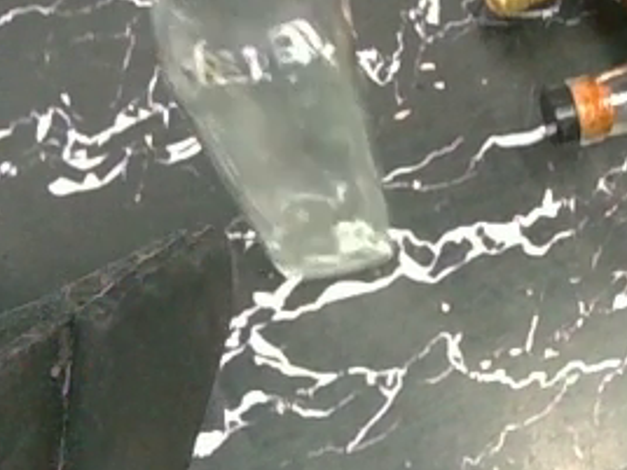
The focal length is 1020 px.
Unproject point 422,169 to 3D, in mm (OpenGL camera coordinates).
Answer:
(53, 32, -494)

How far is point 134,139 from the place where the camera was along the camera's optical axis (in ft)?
1.694

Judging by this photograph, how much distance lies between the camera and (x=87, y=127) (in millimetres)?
521

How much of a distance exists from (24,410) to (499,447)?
1.242 feet

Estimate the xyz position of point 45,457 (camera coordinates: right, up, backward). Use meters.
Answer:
(-0.023, -0.020, -0.104)

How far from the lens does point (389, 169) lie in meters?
0.495

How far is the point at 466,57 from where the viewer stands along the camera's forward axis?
508mm

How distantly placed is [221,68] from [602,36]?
296mm

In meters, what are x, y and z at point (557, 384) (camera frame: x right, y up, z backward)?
(0.110, -0.068, -0.457)

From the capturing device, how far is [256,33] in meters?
0.261

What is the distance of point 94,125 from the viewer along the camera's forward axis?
20.52 inches

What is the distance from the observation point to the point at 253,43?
0.862 ft

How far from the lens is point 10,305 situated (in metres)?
0.501

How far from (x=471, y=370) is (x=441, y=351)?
16 millimetres

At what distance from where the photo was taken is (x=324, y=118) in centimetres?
29.7
